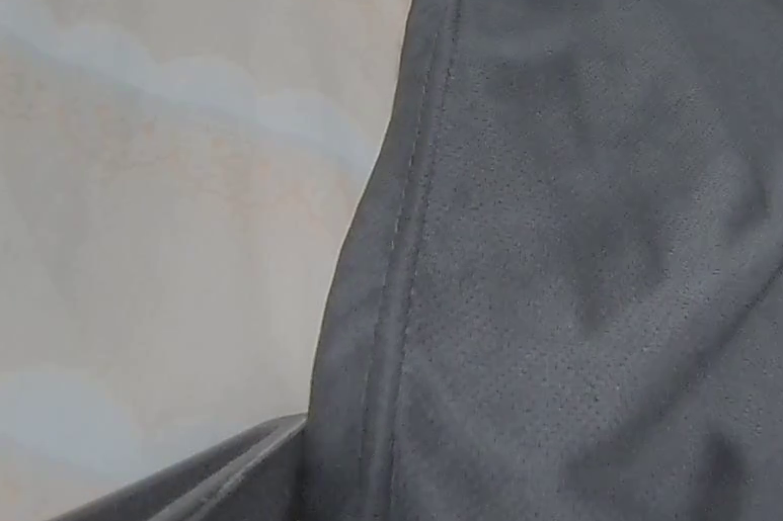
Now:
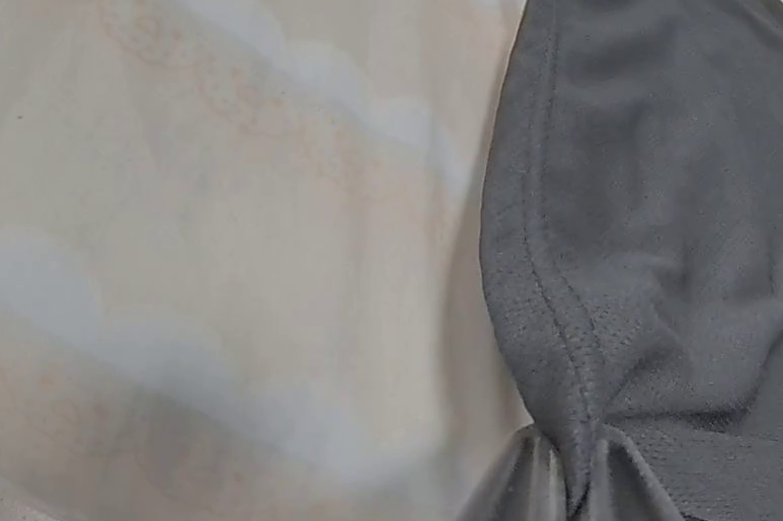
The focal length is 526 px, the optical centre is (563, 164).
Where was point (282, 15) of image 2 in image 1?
[149, 41]
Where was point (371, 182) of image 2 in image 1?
[262, 191]
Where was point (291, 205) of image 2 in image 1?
[173, 233]
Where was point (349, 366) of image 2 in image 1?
[261, 397]
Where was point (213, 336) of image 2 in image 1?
[105, 387]
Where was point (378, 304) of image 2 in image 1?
[285, 321]
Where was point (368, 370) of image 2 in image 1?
[283, 398]
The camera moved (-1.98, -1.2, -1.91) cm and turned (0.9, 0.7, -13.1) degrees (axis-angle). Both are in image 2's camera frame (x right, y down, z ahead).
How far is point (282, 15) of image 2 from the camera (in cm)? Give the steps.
Same point in image 1: (149, 41)
Lens distortion: too large to triangulate
Estimated depth ≈ 12.5 cm
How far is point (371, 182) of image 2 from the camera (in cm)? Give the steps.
Same point in image 1: (262, 191)
Lens distortion: too large to triangulate
Estimated depth ≈ 12.2 cm
